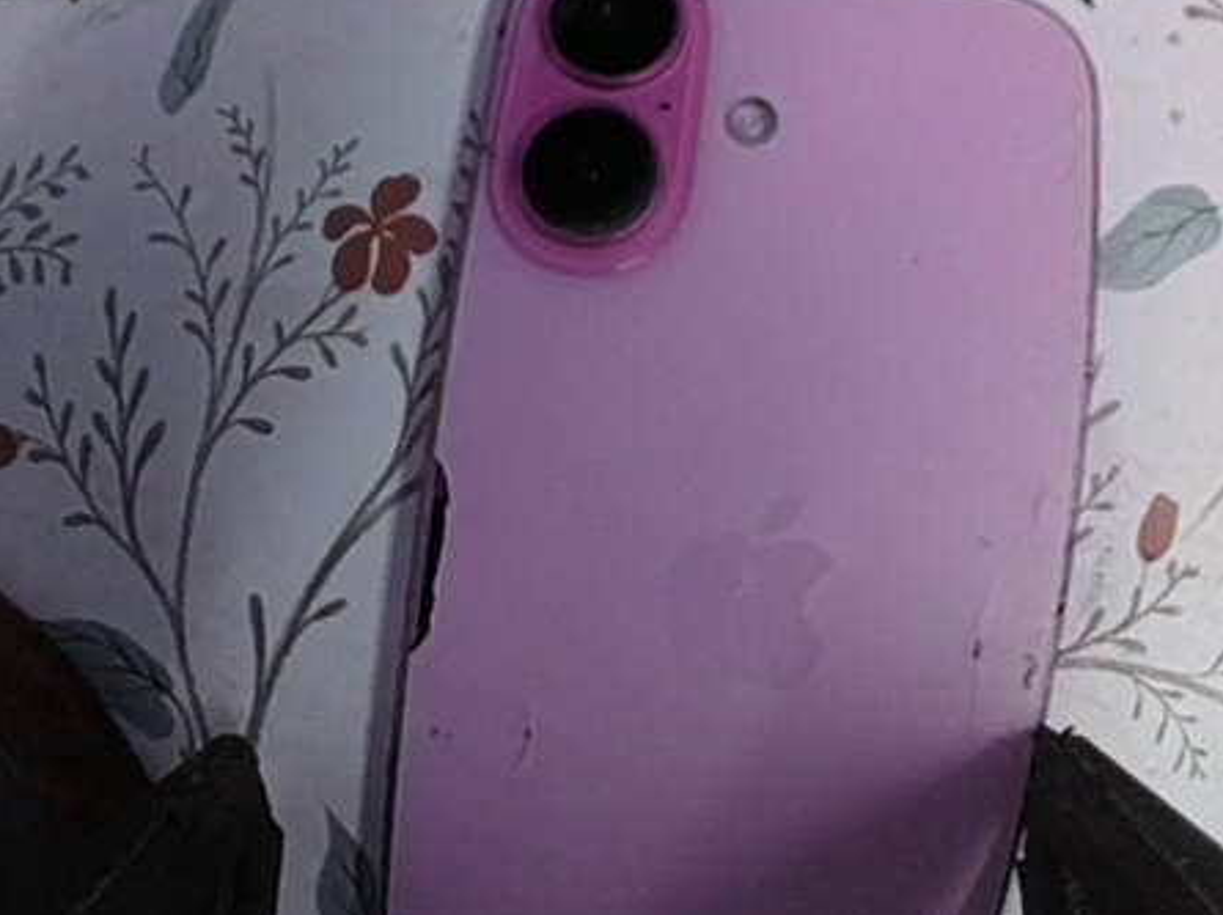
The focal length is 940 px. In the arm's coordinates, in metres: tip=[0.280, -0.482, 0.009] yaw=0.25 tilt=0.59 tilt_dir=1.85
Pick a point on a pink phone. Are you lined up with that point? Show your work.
Pink phone: pixel (759, 419)
Going straight down, the gripper lands at: (648, 798)
Error right in the image ≈ 0.012 m
Error up in the image ≈ 0.042 m
Image right, in the arm's axes = (cos(yaw), sin(yaw)) = (cos(0.25), sin(0.25)) = (0.969, 0.247)
Image up, in the arm's axes = (-sin(yaw), cos(yaw)) = (-0.247, 0.969)
Move = error right × image right + error up × image up = 0.012 × (0.969, 0.247) + 0.042 × (-0.247, 0.969) = (0.001, 0.044) m
New position = tip + move = (0.280, -0.482) + (0.001, 0.044) = (0.281, -0.438) m
Length of the move = √(0.001² + 0.044²) = 0.044 m
Lined up (within 0.02 m)? 0.044 ≥ 0.02, so no
